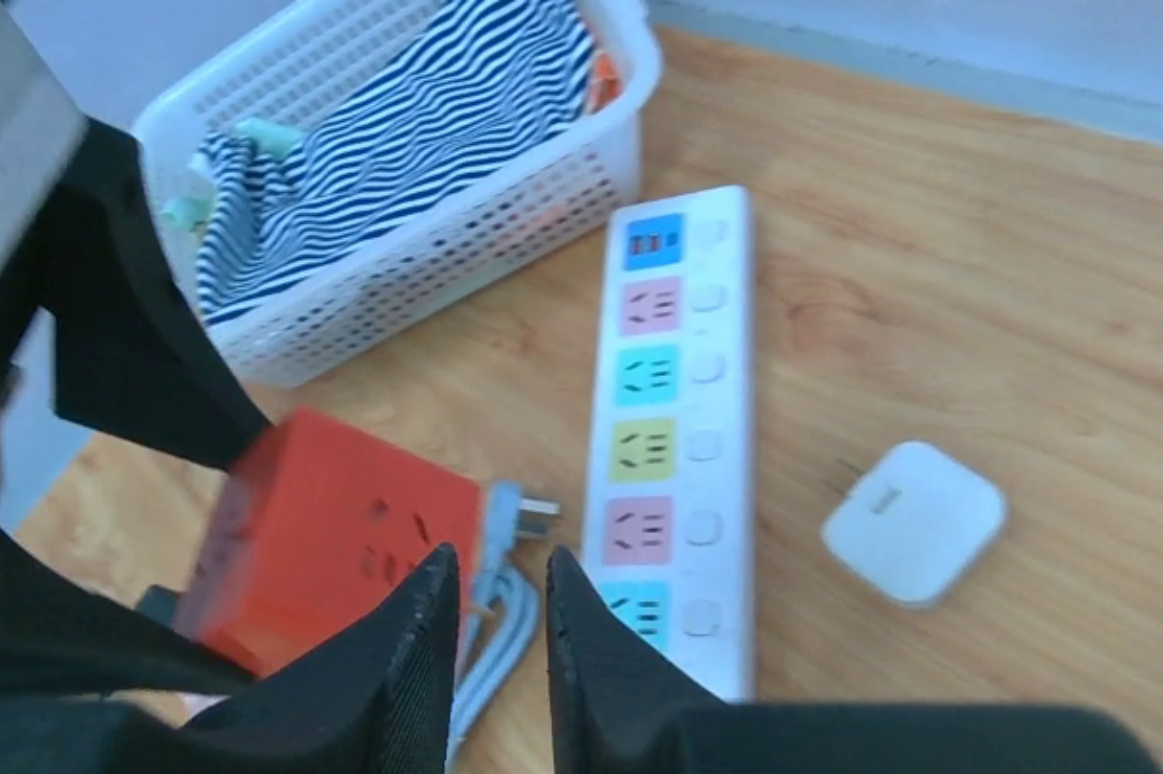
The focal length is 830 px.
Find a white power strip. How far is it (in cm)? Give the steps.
Location: (669, 516)
Opposite edges: (591, 443), (752, 443)
Apparent size = 752 - 591 = 161 px
Real size ≈ 8.0 cm
Distance = focal length × real size / apparent size = 830 × 8.0 / 161 = 41.2 cm
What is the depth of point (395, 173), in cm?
55.0
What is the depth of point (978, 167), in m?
0.43
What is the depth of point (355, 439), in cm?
21.7
